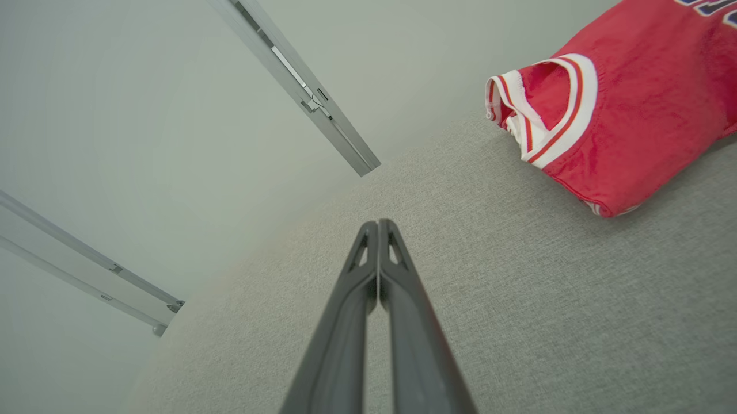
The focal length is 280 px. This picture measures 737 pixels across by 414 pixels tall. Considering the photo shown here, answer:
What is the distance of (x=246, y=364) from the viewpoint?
325mm

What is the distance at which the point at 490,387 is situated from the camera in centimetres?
17.4

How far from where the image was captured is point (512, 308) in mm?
194

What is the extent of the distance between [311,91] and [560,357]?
0.702 metres

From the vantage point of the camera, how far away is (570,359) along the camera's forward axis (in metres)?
0.158

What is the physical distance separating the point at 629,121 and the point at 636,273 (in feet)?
0.324

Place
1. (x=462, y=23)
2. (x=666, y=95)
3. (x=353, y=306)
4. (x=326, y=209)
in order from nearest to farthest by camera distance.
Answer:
(x=353, y=306), (x=666, y=95), (x=326, y=209), (x=462, y=23)

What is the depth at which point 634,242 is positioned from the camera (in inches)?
6.83

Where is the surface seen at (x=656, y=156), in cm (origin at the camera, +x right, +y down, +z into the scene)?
(17.5, -3.1, 16.7)

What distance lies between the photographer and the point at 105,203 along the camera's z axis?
2.907 feet

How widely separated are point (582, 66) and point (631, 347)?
0.196 metres

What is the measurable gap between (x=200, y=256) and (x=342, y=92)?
78.8 centimetres

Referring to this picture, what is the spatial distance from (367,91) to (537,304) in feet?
2.067

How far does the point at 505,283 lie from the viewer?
20.7 centimetres

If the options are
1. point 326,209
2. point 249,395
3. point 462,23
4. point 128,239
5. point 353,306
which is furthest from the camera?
point 128,239

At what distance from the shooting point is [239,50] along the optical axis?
64.4 centimetres

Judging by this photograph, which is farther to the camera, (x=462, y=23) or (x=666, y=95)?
(x=462, y=23)

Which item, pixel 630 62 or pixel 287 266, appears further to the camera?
pixel 287 266

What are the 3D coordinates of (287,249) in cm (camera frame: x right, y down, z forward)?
(-13.7, 7.1, 47.0)

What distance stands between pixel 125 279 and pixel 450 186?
4.445 ft

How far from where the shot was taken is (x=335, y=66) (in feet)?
2.184

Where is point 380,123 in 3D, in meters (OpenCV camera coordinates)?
(0.028, -0.219, 0.744)

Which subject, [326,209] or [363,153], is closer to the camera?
[326,209]
